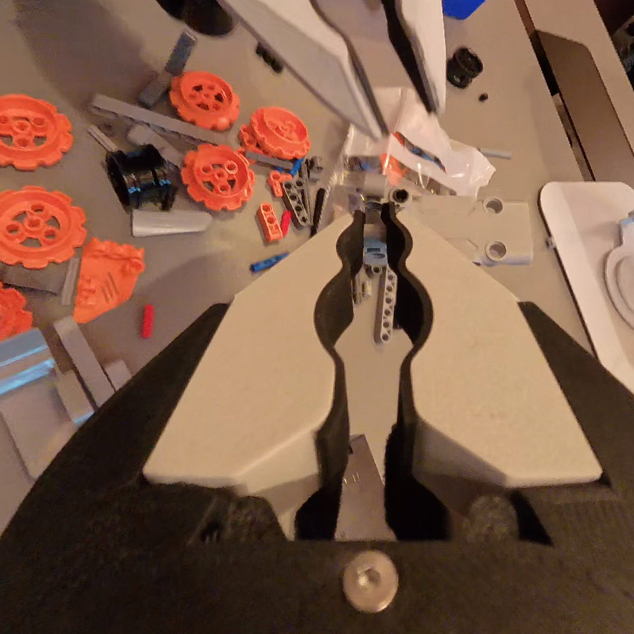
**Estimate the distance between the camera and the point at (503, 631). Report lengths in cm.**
The distance between the lens and the point at (503, 631) is 4.8 centimeters.

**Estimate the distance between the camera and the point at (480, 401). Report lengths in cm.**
The distance between the lens and the point at (480, 401) is 7.4 centimeters.

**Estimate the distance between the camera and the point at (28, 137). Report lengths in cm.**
The distance between the lens and the point at (28, 137) is 23.5 centimeters.

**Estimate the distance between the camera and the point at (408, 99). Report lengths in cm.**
The distance between the lens and the point at (408, 99) is 28.8 centimeters.

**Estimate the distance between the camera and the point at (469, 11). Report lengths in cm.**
The distance between the lens and the point at (469, 11) is 40.0 centimeters.

